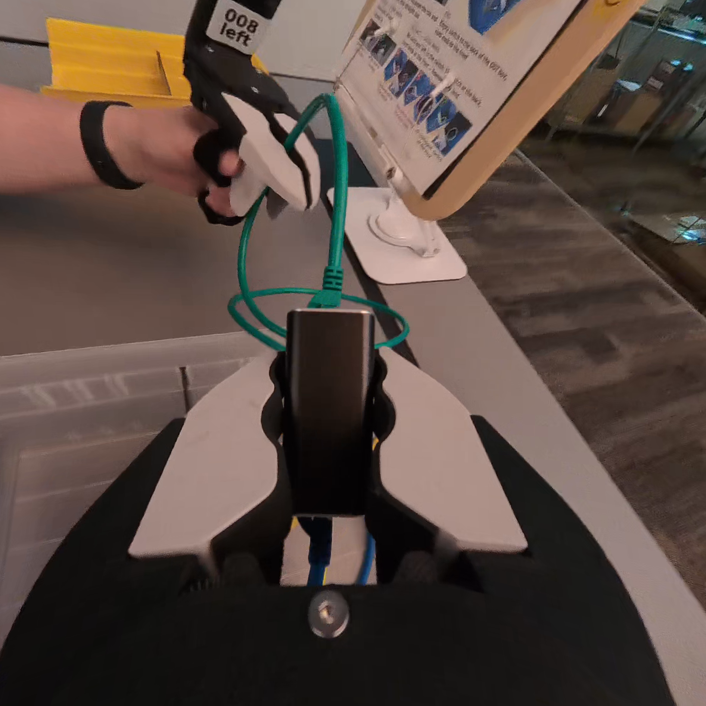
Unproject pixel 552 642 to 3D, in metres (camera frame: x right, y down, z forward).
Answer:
(0.027, 0.040, 0.047)

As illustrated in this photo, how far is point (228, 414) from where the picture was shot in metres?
0.09

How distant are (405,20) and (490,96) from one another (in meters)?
0.18

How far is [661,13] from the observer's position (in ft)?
8.59

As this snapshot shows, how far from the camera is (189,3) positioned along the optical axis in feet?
7.26

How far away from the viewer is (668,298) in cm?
214.9

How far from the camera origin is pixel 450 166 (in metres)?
0.33

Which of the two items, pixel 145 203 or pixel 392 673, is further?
pixel 145 203

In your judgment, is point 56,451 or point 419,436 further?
point 56,451

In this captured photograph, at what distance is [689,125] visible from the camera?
3761 millimetres

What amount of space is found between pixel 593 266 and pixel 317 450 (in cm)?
255.0

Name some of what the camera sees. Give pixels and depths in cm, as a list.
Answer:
- white stand [377, 252]: 51.5 cm
- black switch [329, 410]: 10.3 cm
- yellow bin [112, 61]: 53.4 cm

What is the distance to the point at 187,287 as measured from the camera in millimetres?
395

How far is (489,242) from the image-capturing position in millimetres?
2050

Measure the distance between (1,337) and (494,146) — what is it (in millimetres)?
470

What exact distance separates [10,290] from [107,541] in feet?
1.39

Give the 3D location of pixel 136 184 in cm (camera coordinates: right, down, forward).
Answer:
(-20.8, -15.8, 32.9)

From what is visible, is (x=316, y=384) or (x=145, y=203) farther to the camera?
(x=145, y=203)
